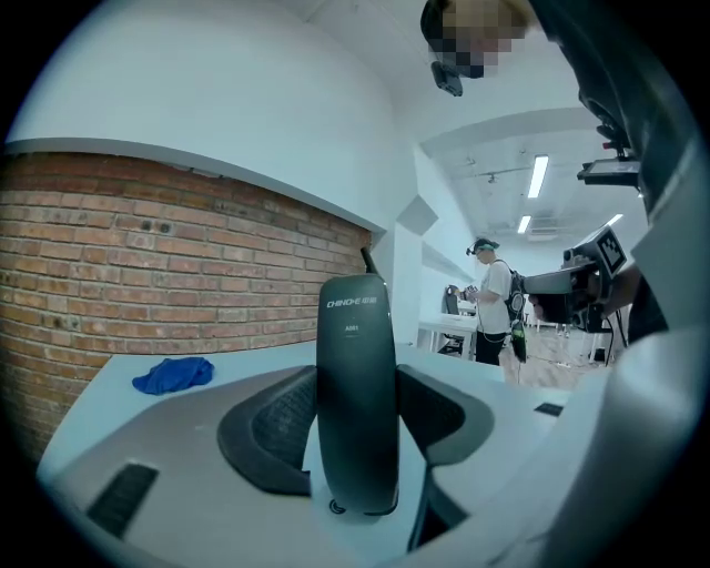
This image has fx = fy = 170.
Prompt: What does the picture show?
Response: A fisheye view of a gripper at a pale table holding a dark, rounded device with a short antenna-like stub, with a blue cloth and brick wall to the left and a person standing in a white room behind.

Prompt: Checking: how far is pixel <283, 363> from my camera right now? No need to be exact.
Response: Approximately 54 centimetres.

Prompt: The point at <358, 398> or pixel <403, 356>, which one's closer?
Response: The point at <358, 398>.

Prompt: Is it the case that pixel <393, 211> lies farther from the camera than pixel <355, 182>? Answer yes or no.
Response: Yes.

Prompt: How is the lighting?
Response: Bright, with a cool tint.

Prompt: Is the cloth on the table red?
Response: No, it's blue.

